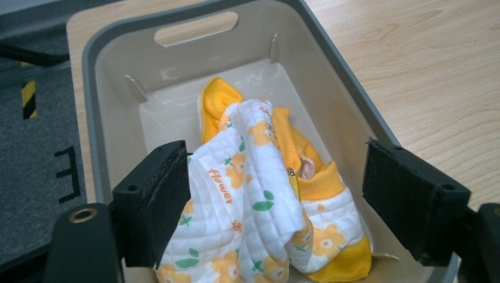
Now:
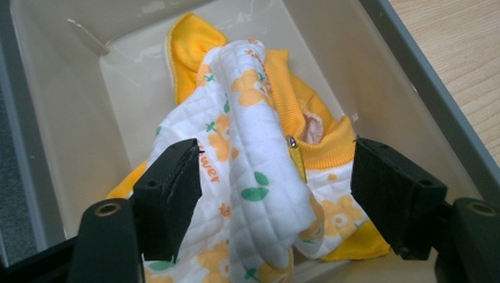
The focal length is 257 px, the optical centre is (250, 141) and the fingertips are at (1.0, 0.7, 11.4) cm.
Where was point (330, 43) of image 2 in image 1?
[321, 105]
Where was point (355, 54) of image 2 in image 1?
[339, 115]
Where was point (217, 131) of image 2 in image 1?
[233, 165]
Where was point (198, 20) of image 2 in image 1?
[223, 82]
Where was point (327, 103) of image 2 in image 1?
[318, 150]
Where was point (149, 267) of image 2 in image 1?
[175, 264]
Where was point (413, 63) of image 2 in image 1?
[376, 123]
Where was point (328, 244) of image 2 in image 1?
[317, 262]
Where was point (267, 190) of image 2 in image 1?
[272, 203]
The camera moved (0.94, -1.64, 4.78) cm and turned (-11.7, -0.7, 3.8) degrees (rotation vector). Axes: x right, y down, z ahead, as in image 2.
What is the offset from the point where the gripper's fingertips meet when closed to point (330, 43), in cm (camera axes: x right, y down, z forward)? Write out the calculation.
In image 1: (321, 105)
Lens distortion: small
With the camera's turn undone = (321, 105) rotated by (11.7, 0.7, -3.8) degrees = (324, 44)
Parallax in x = 324 - 330 = -6 px, too small to triangulate
Depth ~ 18.5 cm
Right of the camera ~ 5.8 cm
Down from the camera ~ -7.2 cm
From the fingertips = (right, down, depth) - fingertips = (5.8, -7.2, 18.5) - (1.0, 0.7, 11.4) = (4.8, -7.9, 7.1) cm
Is that point where the fingertips would close? no
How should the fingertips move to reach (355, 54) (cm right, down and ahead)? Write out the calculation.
In image 1: (339, 115)
Lens distortion: small
With the camera's turn undone = (339, 115) rotated by (11.7, 0.7, -3.8) degrees = (343, 53)
Parallax in x = 343 - 355 = -12 px
Pixels from centre = 343 - 250 = 93 px
Depth = (focal length * move right - pixels from centre * move ahead) / parallax = (257 * 0.94 - 93 * 4.78) / (-12) = (241.58 - 444.54) / (-12) = -202.96 / (-12) = 16.9 cm
Right of the camera = (x - centre x) * depth / focal length = (355 - 250) * 16.9 / 257 = 6.9 cm
Down from the camera = (y - centre y) * depth / focal length = (54 - 141) * 16.9 / 257 = -5.7 cm
From the fingertips = (right, down, depth) - fingertips = (6.9, -5.7, 16.9) - (1.0, 0.7, 11.4) = (5.9, -6.4, 5.5) cm
Is that point where the fingertips would close? no
